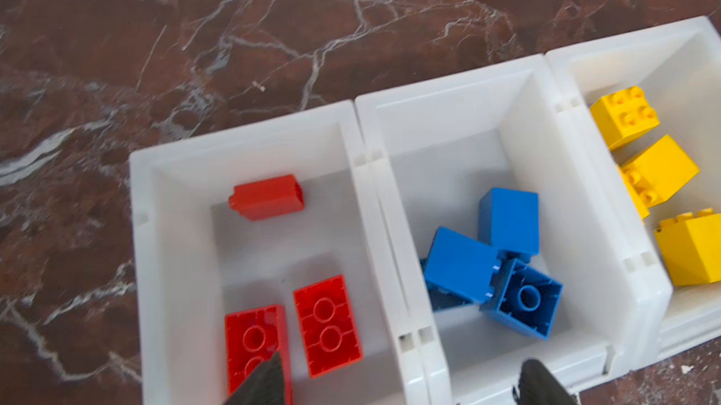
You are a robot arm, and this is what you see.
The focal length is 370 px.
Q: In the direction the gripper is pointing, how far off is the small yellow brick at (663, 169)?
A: 169mm.
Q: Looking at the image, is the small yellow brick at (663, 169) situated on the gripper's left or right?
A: Right, no doubt.
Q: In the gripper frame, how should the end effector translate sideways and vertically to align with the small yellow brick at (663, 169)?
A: Move the gripper 186mm to the right and 29mm down.
